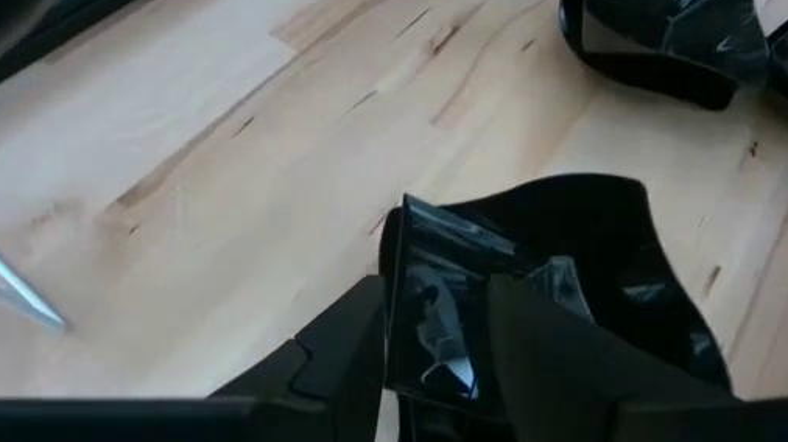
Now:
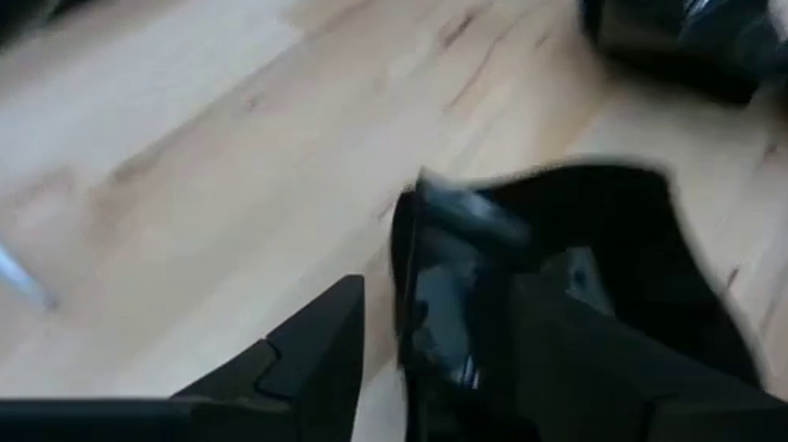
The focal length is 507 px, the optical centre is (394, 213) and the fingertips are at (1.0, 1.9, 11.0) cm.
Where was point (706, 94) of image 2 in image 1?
[687, 96]
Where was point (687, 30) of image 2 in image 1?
[669, 30]
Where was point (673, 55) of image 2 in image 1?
[653, 57]
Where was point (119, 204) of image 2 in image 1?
[126, 229]
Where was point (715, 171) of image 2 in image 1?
[696, 173]
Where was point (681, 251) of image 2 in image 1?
[658, 256]
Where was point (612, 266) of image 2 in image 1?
[591, 273]
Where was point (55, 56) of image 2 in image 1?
[57, 84]
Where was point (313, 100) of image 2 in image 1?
[306, 117]
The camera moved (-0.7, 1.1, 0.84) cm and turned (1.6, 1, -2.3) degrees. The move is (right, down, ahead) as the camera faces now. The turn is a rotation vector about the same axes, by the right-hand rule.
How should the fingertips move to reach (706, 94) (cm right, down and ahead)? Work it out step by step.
In image 1: (687, 96)
Lens distortion: small
Without the rotation = (687, 96) rotated by (-1.6, -1, 2.3) degrees = (678, 123)
Shift in y = 123 - 94 = 29 px
Pixels from centre = 123 - 213 = -90 px
Depth = (focal length * move down - pixels from centre * move ahead) / shift = (507 * 1.1 - (-90) * 0.84) / 29 = (557.7 - (-75.6)) / 29 = 633.3 / 29 = 21.8 cm
Right of the camera: about 13.6 cm
Down from the camera: about -5.2 cm
From the fingertips = (right, down, depth) - fingertips = (13.6, -5.2, 21.8) - (1.0, 1.9, 11.0) = (12.6, -7.1, 10.8) cm
Between the fingers? no
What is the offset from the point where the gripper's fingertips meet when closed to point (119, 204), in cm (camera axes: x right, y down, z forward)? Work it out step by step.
In image 1: (126, 229)
Lens distortion: small
Without the rotation = (126, 229) rotated by (-1.6, -1, 2.3) degrees = (114, 232)
Shift in y = 232 - 204 = 28 px
Pixels from centre = 232 - 213 = 19 px
Depth = (focal length * move down - pixels from centre * move ahead) / shift = (507 * 1.1 - 19 * 0.84) / 28 = (557.7 - 15.96) / 28 = 541.74 / 28 = 19.3 cm
Right of the camera = (x - centre x) * depth / focal length = (119 - 394) * 19.3 / 507 = -10.5 cm
Down from the camera = (y - centre y) * depth / focal length = (204 - 213) * 19.3 / 507 = -0.3 cm
From the fingertips = (right, down, depth) - fingertips = (-10.5, -0.3, 19.3) - (1.0, 1.9, 11.0) = (-11.5, -2.2, 8.3) cm
Between the fingers? no
